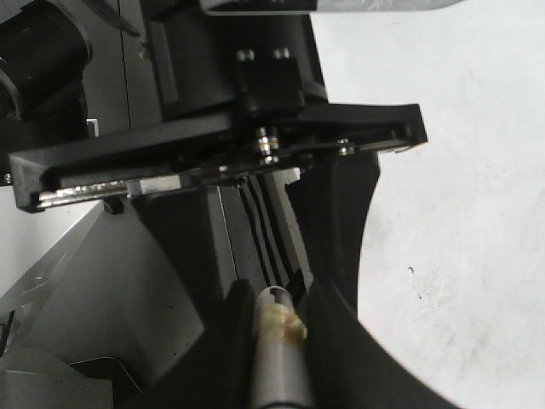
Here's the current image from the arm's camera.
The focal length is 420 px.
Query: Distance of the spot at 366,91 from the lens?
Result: It's 34.0 cm away.
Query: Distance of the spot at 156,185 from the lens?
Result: It's 14.8 cm away.
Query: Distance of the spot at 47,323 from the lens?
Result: It's 115.0 cm away.
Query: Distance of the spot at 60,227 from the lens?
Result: It's 43.0 cm away.
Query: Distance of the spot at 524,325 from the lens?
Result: It's 23.4 cm away.
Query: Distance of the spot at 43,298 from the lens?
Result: It's 48.1 cm away.
